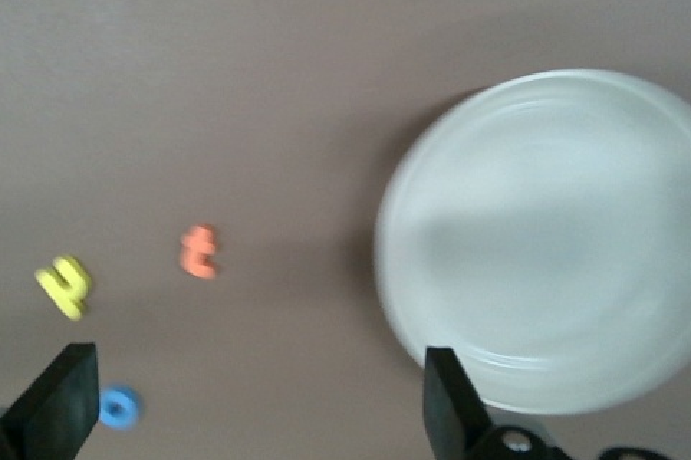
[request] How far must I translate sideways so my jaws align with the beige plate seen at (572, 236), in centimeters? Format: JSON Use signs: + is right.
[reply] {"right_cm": 17.1}
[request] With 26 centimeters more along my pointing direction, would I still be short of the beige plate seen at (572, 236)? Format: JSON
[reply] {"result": false}
